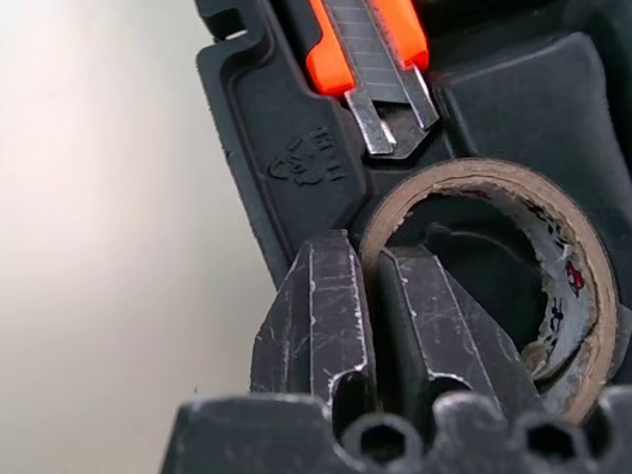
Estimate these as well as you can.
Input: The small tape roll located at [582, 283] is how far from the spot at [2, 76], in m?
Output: 0.167 meters
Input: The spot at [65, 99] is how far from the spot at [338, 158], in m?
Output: 0.092 meters
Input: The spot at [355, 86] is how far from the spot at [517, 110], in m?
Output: 0.035 meters
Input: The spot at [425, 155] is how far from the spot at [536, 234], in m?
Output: 0.031 meters
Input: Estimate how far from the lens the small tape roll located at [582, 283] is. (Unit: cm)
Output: 9.8 centimeters
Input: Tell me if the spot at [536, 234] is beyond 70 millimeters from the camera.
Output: yes
